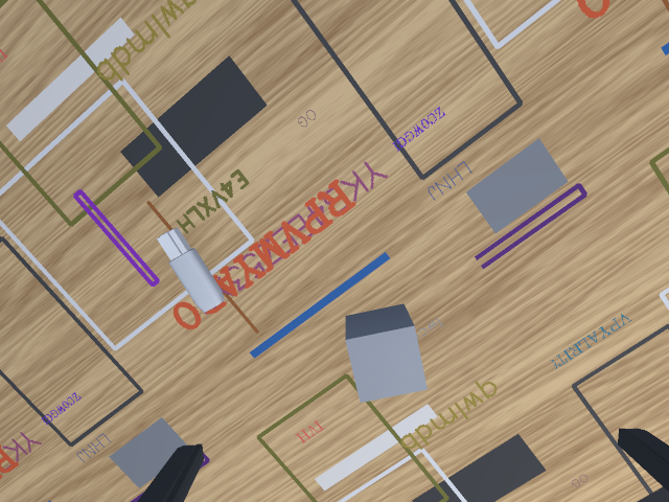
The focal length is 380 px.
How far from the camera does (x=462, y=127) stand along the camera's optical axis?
8.50 inches

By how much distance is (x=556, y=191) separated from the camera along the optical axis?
221 mm

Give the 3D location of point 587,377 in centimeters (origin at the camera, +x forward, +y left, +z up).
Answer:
(24.0, -15.8, -7.9)

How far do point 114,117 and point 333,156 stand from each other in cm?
12.8

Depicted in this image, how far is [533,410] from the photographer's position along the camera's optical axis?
245mm

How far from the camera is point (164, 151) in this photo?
0.732 ft

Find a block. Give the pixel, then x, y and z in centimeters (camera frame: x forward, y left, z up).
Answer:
[384, 352], at (20.2, -2.6, -5.4)

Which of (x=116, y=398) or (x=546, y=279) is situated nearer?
(x=546, y=279)

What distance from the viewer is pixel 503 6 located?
8.05 inches

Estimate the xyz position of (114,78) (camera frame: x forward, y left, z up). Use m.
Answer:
(0.217, 0.124, 0.097)

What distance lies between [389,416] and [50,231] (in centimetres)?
24.0

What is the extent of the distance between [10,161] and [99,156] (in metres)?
0.054

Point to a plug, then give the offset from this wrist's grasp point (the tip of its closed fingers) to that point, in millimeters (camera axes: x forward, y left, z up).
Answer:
[191,270], offset (122, 103, 39)

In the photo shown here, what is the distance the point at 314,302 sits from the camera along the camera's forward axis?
9.32 inches

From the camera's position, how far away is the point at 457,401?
245 millimetres

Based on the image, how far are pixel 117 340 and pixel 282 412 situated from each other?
0.378 ft

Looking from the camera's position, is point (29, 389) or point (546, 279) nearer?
point (546, 279)

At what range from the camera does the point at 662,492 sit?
1202 millimetres
